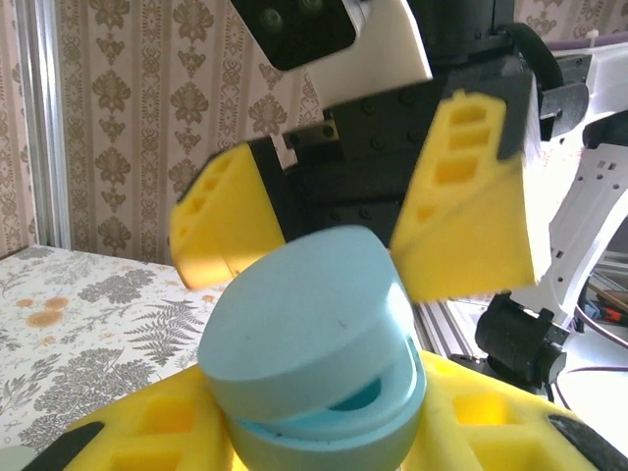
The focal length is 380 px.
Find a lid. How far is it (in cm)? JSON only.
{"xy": [312, 321], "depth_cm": 6.3}
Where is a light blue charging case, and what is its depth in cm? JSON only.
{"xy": [310, 363], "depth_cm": 5.6}
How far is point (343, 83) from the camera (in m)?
0.157
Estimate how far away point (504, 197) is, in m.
0.084
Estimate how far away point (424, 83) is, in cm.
13.8
